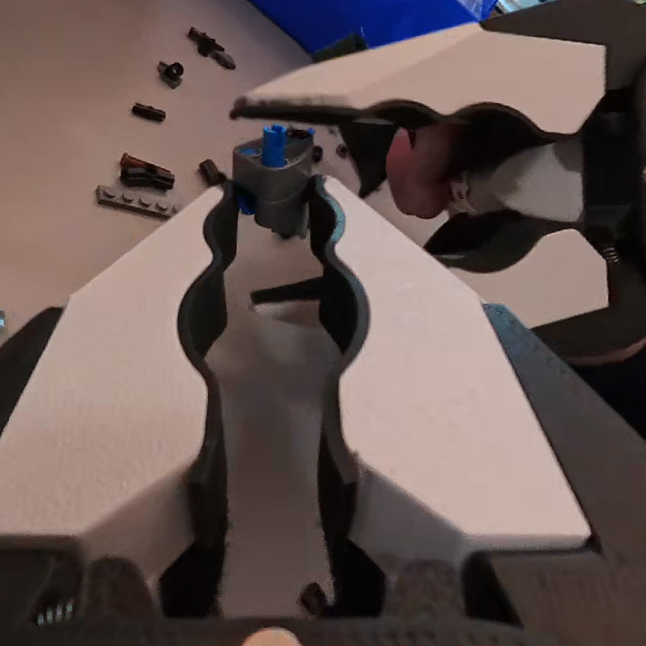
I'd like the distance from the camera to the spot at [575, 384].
3.3 in
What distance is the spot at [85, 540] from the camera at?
2.5 in
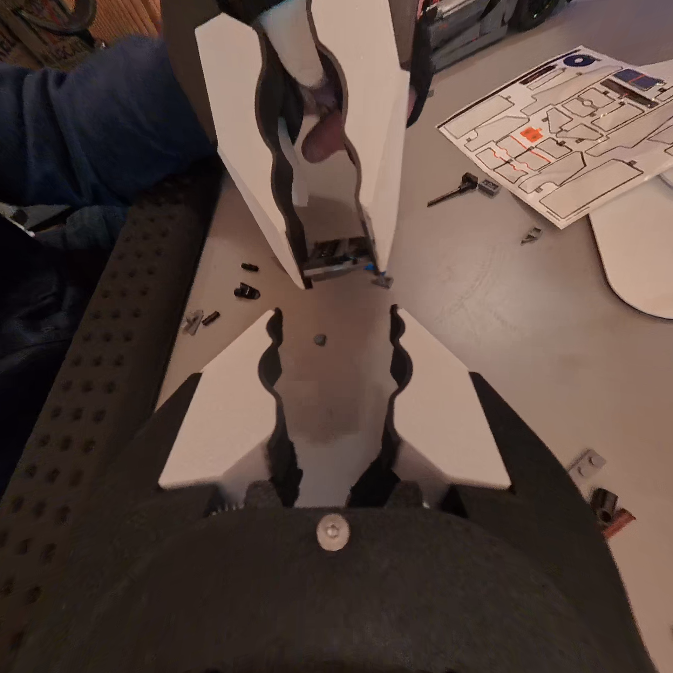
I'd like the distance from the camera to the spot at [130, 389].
8.7 in
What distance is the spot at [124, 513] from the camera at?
2.2 in
